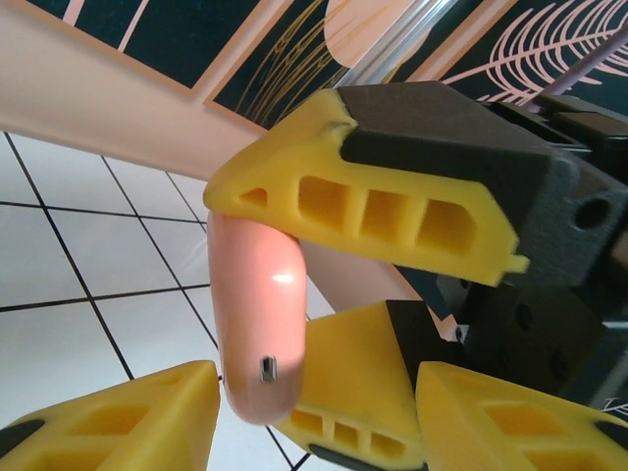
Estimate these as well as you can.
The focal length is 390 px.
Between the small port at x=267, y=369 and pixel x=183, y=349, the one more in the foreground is the small port at x=267, y=369.
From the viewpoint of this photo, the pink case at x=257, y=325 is 8 centimetres away.
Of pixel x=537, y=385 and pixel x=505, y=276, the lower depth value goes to pixel x=505, y=276.
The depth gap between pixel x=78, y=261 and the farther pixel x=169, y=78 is 15 centimetres.
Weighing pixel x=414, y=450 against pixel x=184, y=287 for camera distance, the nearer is pixel x=414, y=450.
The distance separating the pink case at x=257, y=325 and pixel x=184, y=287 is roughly 34 centimetres.
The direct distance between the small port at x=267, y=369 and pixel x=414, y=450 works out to 5 centimetres.
